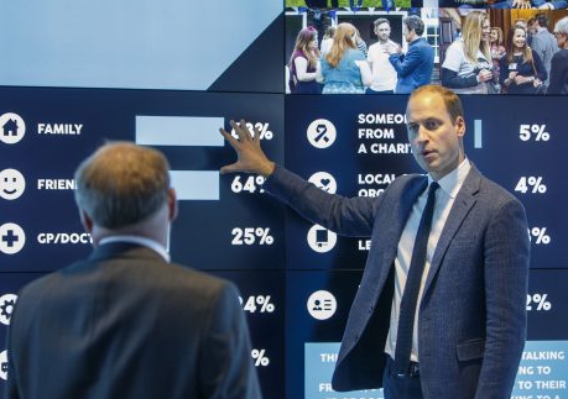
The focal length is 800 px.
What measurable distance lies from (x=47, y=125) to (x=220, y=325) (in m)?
1.86

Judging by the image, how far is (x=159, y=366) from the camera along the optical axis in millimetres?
1441

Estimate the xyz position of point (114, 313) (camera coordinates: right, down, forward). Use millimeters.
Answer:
(-300, 202, 1441)

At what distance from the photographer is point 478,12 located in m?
3.15

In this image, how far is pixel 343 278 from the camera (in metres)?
3.16

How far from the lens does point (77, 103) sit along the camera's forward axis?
121 inches

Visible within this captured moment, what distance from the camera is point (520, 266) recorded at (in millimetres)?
2325

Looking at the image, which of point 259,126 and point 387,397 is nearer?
point 387,397

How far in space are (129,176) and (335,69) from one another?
1782 millimetres

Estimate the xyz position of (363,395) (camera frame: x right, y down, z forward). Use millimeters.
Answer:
(316, 783, 3191)

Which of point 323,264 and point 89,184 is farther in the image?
point 323,264

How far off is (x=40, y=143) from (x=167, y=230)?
1658mm

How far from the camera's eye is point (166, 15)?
3118 mm

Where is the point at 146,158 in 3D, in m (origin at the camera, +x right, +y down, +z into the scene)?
(-0.26, -0.08, 1.52)

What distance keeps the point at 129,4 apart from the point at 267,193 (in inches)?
35.5

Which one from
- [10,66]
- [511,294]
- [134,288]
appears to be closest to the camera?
[134,288]

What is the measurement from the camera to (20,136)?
3044 millimetres

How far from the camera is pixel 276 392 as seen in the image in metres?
3.16

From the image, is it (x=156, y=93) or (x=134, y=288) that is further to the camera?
(x=156, y=93)

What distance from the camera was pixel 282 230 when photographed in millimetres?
3153

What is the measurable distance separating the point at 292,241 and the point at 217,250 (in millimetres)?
296

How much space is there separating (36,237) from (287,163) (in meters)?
0.99

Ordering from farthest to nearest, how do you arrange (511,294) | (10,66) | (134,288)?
(10,66) → (511,294) → (134,288)
